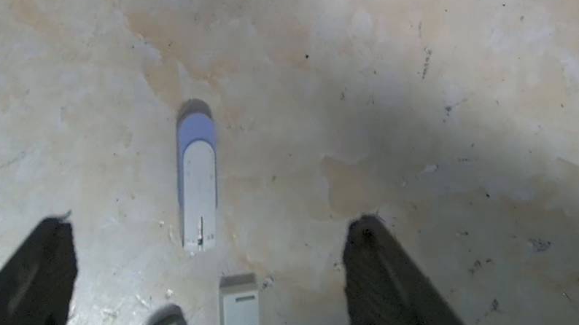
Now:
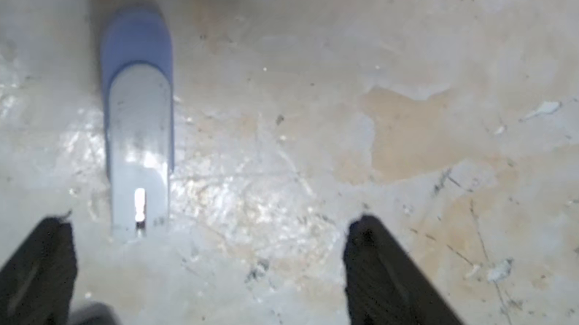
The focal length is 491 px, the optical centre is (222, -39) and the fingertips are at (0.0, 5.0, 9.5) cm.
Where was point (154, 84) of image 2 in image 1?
[207, 153]
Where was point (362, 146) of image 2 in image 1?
[322, 195]
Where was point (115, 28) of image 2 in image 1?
[185, 122]
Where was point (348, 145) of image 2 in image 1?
[314, 194]
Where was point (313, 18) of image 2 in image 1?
[287, 116]
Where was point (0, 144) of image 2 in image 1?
[121, 194]
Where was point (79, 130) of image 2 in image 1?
[164, 185]
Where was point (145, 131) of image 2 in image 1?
[202, 181]
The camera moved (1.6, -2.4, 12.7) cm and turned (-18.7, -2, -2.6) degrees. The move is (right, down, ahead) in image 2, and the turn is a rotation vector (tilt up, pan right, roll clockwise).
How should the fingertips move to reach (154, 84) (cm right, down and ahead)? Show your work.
In image 1: (207, 153)
Lens distortion: small, but non-square pixels can throw off triangulation
Depth by eye ~ 12.5 cm
Right of the camera ~ -1.7 cm
Down from the camera ~ 2.9 cm
Offset = (right, down, depth) - fingertips = (-1.7, 2.9, 12.5) - (0.0, 5.0, 9.5) = (-1.7, -2.1, 3.0) cm
Between the fingers? no
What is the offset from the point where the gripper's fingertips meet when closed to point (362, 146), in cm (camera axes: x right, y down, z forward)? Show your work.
In image 1: (322, 195)
Lens distortion: small, but non-square pixels can throw off triangulation
Depth by eye ~ 14.8 cm
Right of the camera ~ 4.2 cm
Down from the camera ~ 5.2 cm
Offset = (right, down, depth) - fingertips = (4.2, 5.2, 14.8) - (0.0, 5.0, 9.5) = (4.2, 0.2, 5.3) cm
Between the fingers? no
